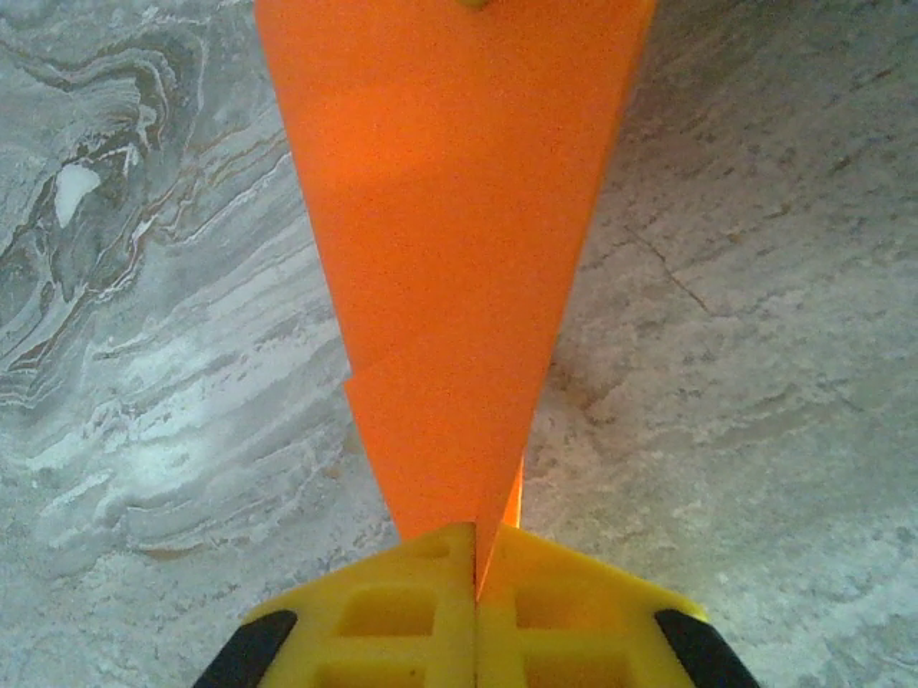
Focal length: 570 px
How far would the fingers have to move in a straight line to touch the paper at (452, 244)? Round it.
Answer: About 0.06 metres.
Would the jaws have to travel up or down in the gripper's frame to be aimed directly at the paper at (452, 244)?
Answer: Up.
